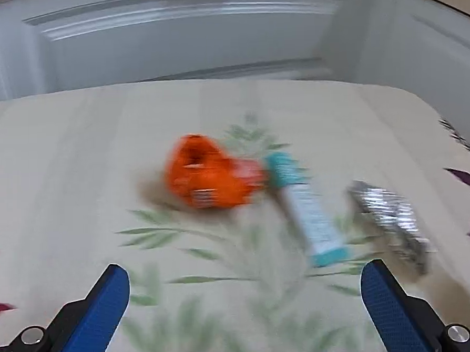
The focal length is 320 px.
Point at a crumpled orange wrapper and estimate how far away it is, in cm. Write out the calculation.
Location: (206, 180)
Edge pixels: (169, 157), (250, 199)
Span in the image = √((250 - 169)² + (199 - 157)²) = 91 px
Physical span ≈ 5.6 cm
Distance from the camera = focal length × physical span / span in the image = 320 × 5.6 / 91 = 19.7 cm
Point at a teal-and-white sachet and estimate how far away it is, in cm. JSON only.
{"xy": [308, 216], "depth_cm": 19.8}
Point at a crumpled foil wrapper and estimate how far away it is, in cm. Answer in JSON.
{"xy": [390, 221], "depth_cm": 19.2}
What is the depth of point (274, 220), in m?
0.203
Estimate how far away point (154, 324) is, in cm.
14.5
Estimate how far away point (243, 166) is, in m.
0.197
